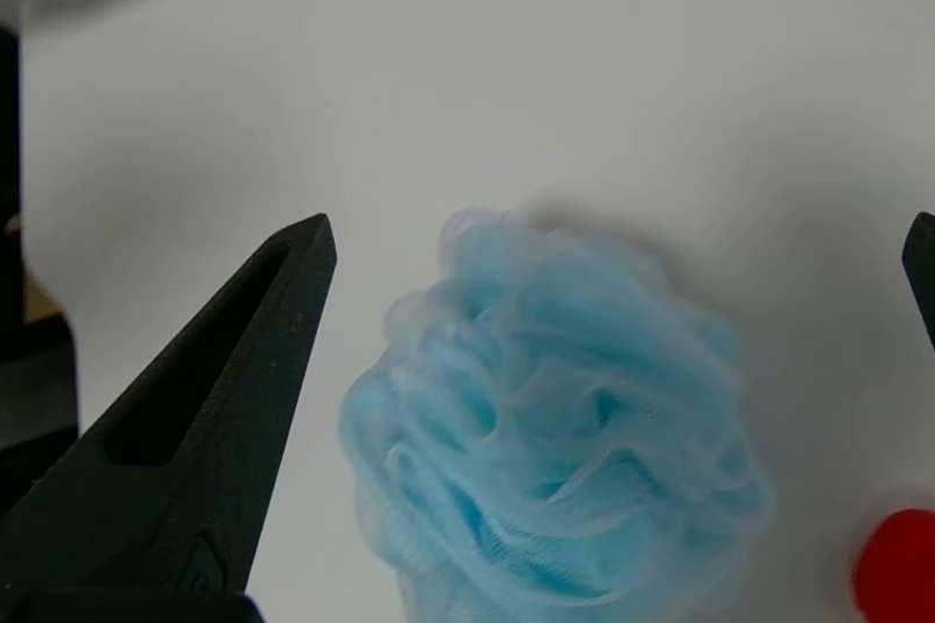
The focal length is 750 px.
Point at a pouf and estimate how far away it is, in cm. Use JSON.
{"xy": [548, 450], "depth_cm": 21.4}
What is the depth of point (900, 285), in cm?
32.6
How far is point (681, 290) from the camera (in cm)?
33.2
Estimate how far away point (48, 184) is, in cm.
37.7
